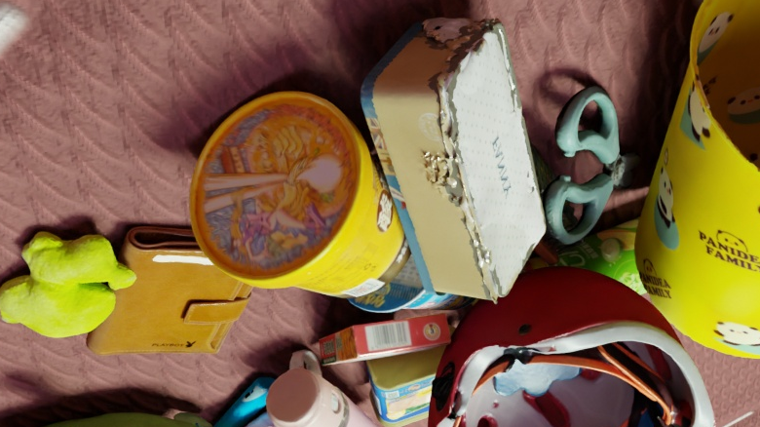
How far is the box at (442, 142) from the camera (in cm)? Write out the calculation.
Opposite edges: (431, 18), (494, 301)
Actual size ~ 18.1 cm
Apparent size = sqrt((494 - 431)**2 + (301 - 18)**2) = 290 px
Focal length ~ 890 px
Depth = focal length * actual size / apparent size = 890 * 18.1 / 290 = 55.5 cm
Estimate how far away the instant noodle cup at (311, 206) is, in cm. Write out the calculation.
Opposite edges: (190, 223), (401, 223)
Actual size ~ 13.5 cm
Apparent size = 401 - 190 = 211 px
Depth = focal length * actual size / apparent size = 890 * 13.5 / 211 = 56.9 cm
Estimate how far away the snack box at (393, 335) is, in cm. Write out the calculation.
Opposite edges: (318, 350), (453, 327)
Actual size ~ 11.5 cm
Apparent size = sqrt((453 - 318)**2 + (350 - 327)**2) = 137 px
Depth = focal length * actual size / apparent size = 890 * 11.5 / 137 = 74.7 cm
